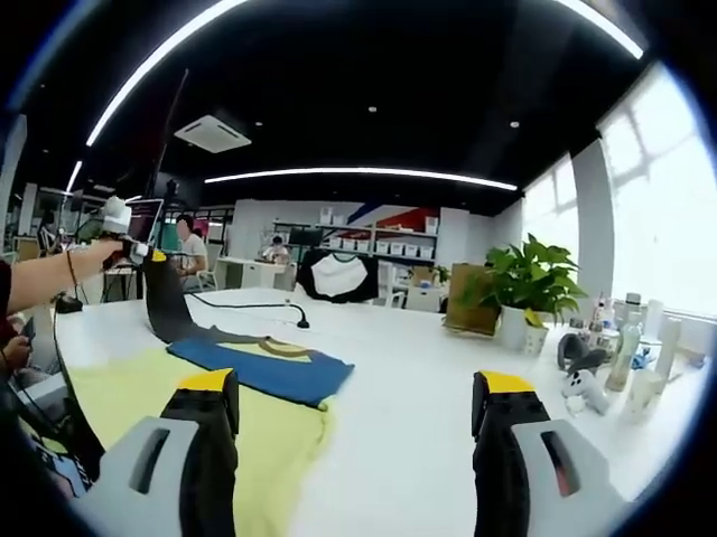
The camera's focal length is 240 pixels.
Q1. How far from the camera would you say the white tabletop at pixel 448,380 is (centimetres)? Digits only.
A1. 38.9

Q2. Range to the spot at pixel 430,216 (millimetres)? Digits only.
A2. 5058

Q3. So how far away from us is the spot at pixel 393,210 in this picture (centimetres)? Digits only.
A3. 518.1

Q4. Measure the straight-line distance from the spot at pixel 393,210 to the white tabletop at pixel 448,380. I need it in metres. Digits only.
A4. 5.069

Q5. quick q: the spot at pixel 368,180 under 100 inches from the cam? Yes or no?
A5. No.

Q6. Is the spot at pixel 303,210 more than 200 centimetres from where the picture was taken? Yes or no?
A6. Yes.

